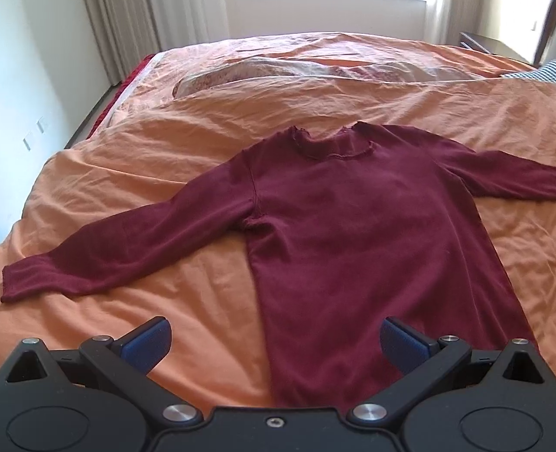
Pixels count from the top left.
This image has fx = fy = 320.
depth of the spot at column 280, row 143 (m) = 0.59
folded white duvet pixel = not in frame
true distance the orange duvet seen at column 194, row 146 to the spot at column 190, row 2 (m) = 2.22
